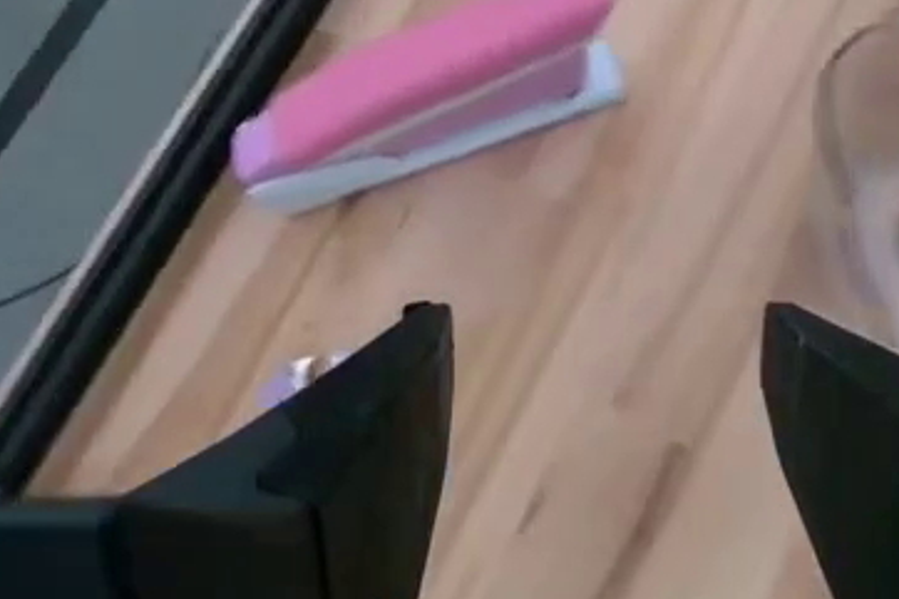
Estimate how far from the lens the pink stapler located at (428, 80) is. Answer in cm.
Answer:
About 30.3 centimetres
Must the jaws be moved left so they line up with the pink stapler located at (428, 80)? Return a boolean.
Answer:
True
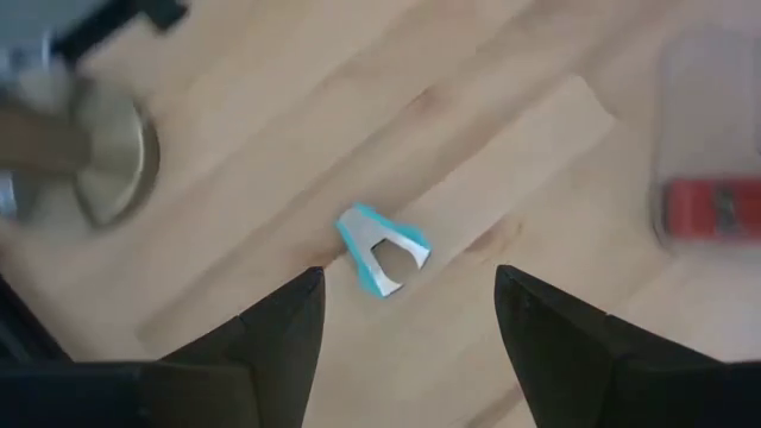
Estimate how far from the lens the blue staple remover located at (368, 232) is. Answer in cm.
Answer:
About 22.5 centimetres
Must the jaws be moved left so they line up with the blue staple remover located at (368, 232)? Return a boolean.
Answer:
True
